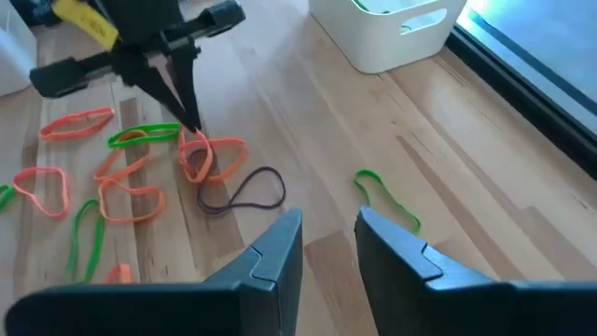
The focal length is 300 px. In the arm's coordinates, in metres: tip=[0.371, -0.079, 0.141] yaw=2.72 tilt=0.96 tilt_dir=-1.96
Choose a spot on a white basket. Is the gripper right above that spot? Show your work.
White basket: at (384, 41)
Going straight down, the gripper lands at: (327, 301)
Error right in the image ≈ 0.071 m
Error up in the image ≈ 0.249 m
Image right, in the arm's axes = (cos(yaw), sin(yaw)) = (cos(2.72), sin(2.72)) = (-0.912, 0.409)
Image up, in the arm's axes = (-sin(yaw), cos(yaw)) = (-0.409, -0.912)
Move = error right × image right + error up × image up = 0.071 × (-0.912, 0.409) + 0.249 × (-0.409, -0.912) = (-0.167, -0.198) m
Target = tip + move = (0.371, -0.079) + (-0.167, -0.198) = (0.204, -0.277) m
Length of the move = √((-0.167)² + (-0.198)²) = 0.259 m
Lined up (within 0.02 m)? 0.259 ≥ 0.02, so no
